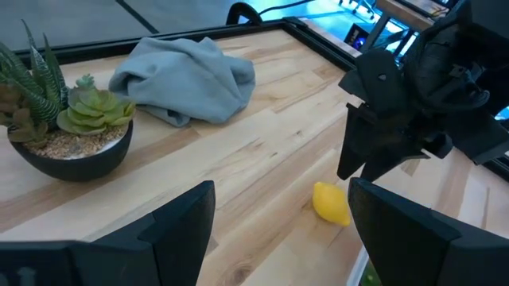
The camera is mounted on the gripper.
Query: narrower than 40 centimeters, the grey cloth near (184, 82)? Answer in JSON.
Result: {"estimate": true}
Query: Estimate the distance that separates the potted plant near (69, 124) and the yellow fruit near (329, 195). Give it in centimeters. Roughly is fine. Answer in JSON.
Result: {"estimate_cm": 29}
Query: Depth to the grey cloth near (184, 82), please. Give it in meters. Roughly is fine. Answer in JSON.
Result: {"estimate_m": 0.36}
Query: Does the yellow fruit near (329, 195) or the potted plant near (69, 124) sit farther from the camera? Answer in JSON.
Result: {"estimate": "yellow fruit"}
